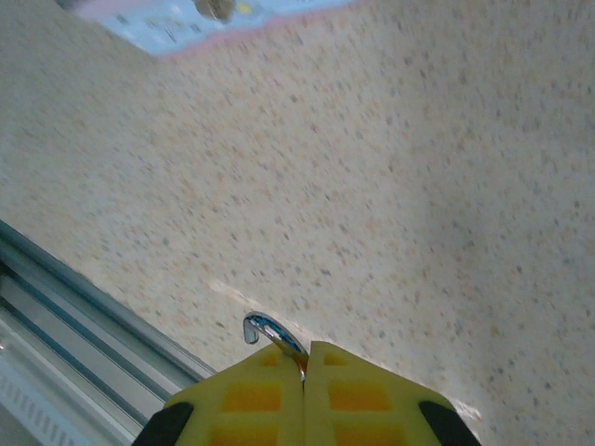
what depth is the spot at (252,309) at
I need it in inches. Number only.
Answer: 9.5
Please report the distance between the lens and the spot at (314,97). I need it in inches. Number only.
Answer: 8.9
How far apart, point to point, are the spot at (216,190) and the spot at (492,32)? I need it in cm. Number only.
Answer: 18.7
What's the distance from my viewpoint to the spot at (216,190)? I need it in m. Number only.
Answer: 0.253
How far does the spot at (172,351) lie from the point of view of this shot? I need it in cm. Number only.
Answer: 26.6
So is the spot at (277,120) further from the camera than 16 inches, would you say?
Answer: no
